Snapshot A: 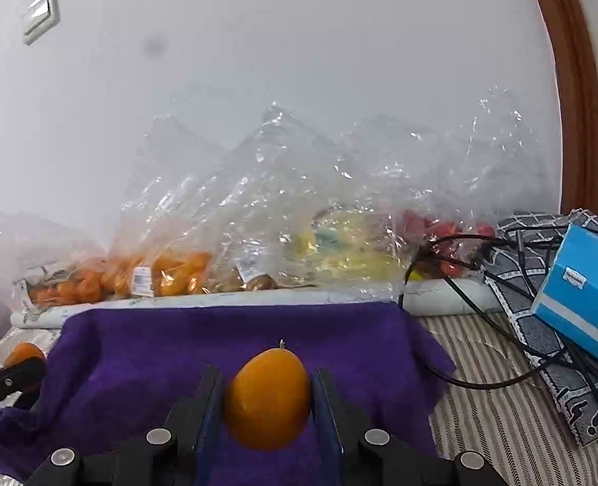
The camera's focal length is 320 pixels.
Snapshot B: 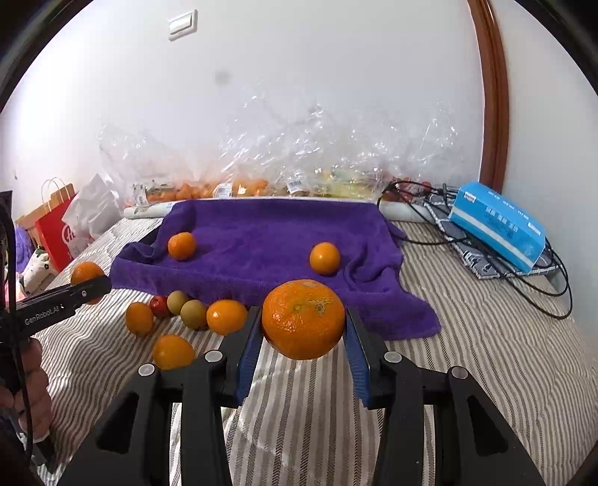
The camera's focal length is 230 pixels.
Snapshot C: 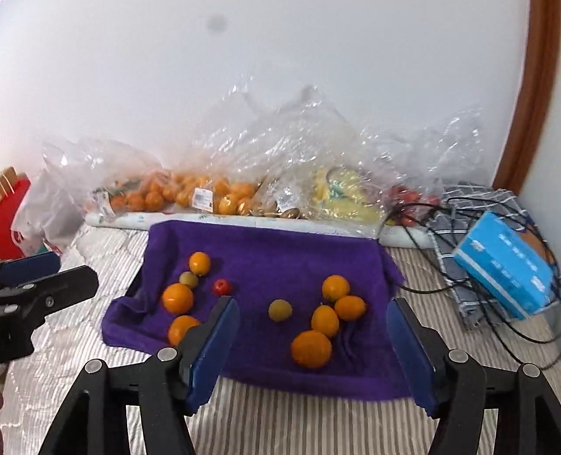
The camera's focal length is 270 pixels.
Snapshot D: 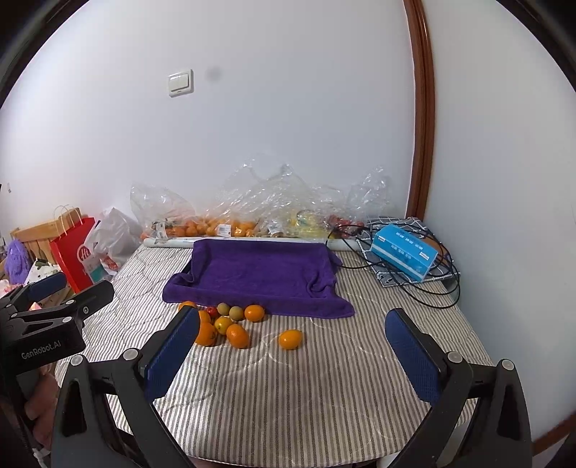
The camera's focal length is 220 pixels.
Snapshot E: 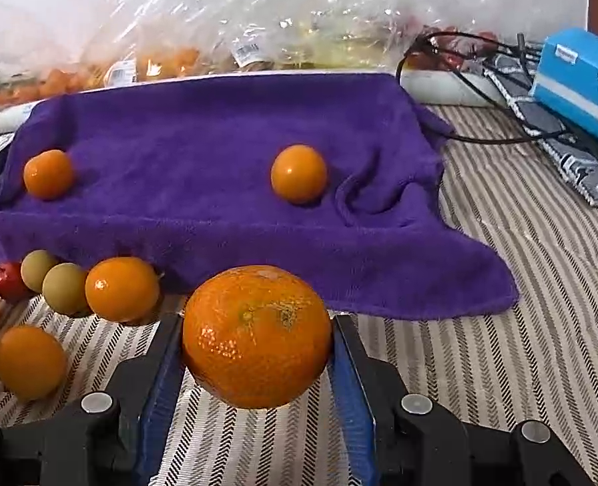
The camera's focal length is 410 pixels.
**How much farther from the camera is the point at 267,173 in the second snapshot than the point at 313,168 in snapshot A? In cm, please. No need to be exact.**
11

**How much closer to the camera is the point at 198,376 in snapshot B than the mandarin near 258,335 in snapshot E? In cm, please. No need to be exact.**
4

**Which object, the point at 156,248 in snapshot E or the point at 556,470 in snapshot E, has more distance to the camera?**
point at 156,248 in snapshot E

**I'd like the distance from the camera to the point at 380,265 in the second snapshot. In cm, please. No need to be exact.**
21

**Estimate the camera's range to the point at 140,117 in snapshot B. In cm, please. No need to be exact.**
45

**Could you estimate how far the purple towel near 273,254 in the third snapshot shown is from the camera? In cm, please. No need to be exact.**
39

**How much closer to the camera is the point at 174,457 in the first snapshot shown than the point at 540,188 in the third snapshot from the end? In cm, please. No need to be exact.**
30

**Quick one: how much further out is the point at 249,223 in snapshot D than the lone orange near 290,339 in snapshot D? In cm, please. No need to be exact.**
34

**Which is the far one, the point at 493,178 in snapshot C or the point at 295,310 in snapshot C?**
point at 493,178 in snapshot C

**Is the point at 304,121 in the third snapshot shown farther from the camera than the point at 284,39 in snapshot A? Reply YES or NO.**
YES

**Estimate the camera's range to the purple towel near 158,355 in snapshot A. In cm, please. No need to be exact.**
27

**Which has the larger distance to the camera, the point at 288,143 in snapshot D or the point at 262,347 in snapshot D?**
point at 288,143 in snapshot D

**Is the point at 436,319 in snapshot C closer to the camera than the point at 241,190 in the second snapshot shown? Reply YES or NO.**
YES

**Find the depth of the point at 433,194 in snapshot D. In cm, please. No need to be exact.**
62

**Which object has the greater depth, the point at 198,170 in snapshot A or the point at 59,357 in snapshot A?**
point at 198,170 in snapshot A

